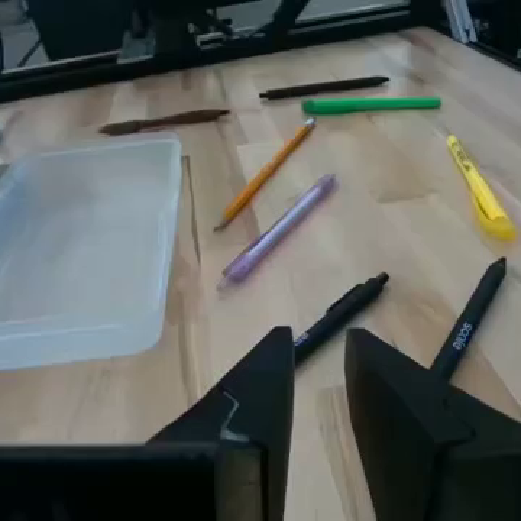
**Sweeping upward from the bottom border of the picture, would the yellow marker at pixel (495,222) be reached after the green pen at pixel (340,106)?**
No

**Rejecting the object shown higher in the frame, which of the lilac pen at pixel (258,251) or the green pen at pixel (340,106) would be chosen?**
The lilac pen

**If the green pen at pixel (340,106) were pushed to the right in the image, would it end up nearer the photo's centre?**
No

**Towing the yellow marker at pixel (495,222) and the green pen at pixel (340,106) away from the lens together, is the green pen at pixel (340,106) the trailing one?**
No

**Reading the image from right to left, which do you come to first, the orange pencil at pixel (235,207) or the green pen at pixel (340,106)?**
The green pen

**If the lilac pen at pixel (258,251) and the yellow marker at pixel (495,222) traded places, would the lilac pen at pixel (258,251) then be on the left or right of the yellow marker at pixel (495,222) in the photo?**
Right

